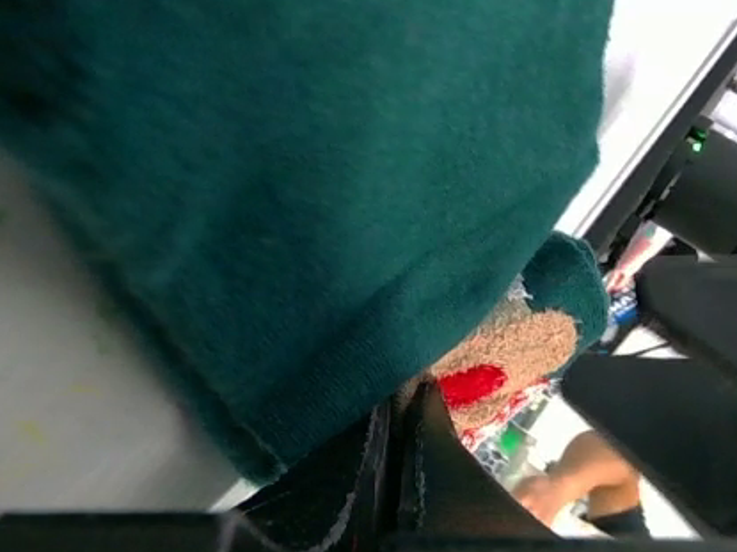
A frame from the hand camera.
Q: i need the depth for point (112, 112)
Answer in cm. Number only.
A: 5.7
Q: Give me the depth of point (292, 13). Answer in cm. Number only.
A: 6.5
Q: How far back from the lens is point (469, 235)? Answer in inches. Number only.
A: 4.7
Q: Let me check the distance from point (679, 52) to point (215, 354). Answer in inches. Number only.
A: 10.0
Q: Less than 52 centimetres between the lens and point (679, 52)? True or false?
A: true
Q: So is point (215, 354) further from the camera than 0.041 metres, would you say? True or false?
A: true
